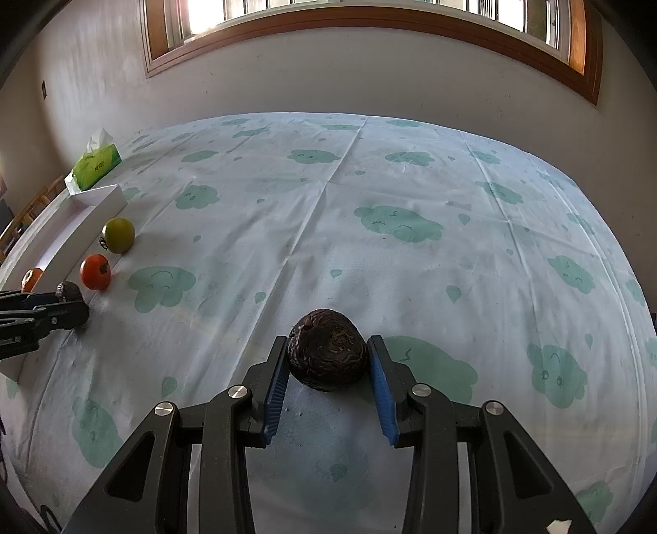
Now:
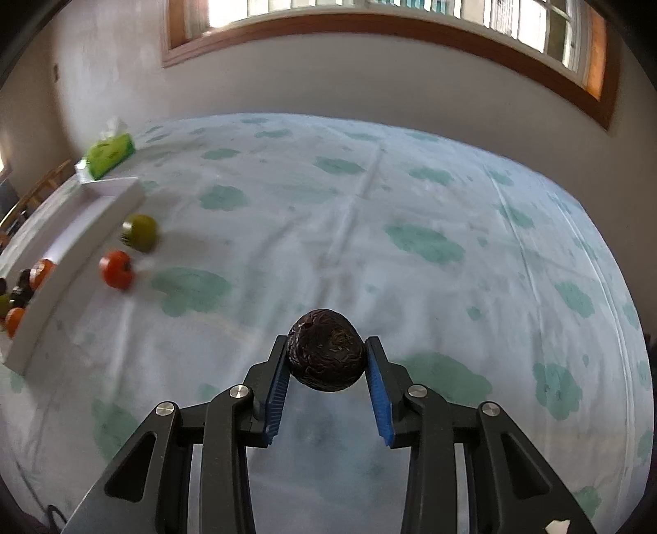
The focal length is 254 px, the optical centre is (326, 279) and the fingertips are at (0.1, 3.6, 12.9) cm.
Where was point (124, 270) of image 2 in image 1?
[102, 272]
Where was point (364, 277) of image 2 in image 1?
[329, 261]
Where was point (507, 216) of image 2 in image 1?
[493, 192]
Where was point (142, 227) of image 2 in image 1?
[117, 229]
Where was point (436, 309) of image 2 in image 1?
[409, 290]
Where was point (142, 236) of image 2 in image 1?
[118, 239]
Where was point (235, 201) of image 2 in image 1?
[207, 199]
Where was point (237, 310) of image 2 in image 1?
[200, 302]
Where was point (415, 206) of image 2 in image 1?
[390, 187]
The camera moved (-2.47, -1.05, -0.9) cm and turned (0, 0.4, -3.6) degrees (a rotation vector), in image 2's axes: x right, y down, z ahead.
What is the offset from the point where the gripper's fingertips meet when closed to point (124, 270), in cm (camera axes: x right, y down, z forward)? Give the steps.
In image 1: (102, 272)
Lens distortion: too large to triangulate
Depth by eye: about 15.6 cm
Right of the camera: about -16.3 cm
Down from the camera: about -0.7 cm
From the fingertips = (right, down, depth) - fingertips = (-16.3, -0.7, 15.6) - (0.1, 3.6, 12.9) = (-16.4, -4.3, 2.7) cm
Would the fingertips close on that exact spot? no
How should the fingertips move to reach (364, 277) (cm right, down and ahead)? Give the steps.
In image 1: (329, 261)
Lens distortion: small
With the camera's turn undone = (329, 261) rotated by (0, -0.4, 3.6) degrees = (328, 261)
Parallax in x = 328 - 364 = -36 px
Pixels from centre = 328 - 326 = 2 px
Depth = (focal length * move right - pixels from centre * move ahead) / parallax = (254 * (-2.47) - 2 * (-0.9)) / (-36) = (-627.38 - (-1.8)) / (-36) = -625.58 / (-36) = 17.4 cm
Right of the camera = (x - centre x) * depth / focal length = (364 - 326) * 17.4 / 254 = 2.6 cm
Down from the camera = (y - centre y) * depth / focal length = (277 - 279) * 17.4 / 254 = -0.1 cm
From the fingertips = (right, down, depth) - fingertips = (2.6, -0.1, 17.4) - (0.1, 3.6, 12.9) = (2.5, -3.7, 4.5) cm
Would the fingertips close on that exact spot? no
